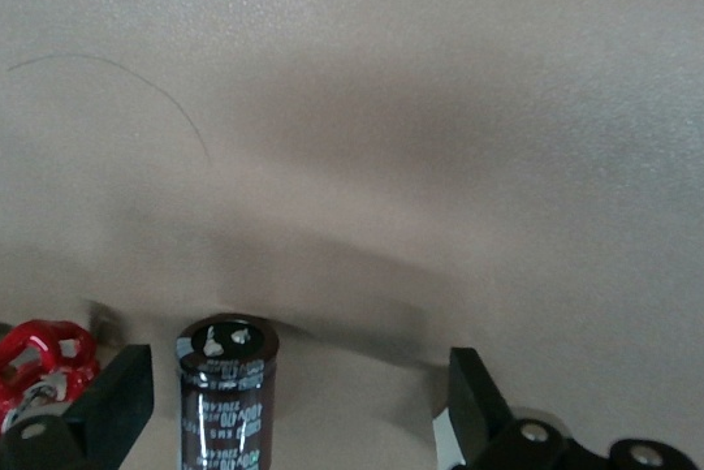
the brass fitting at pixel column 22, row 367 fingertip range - 80 mm
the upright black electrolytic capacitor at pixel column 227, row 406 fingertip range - 31 mm
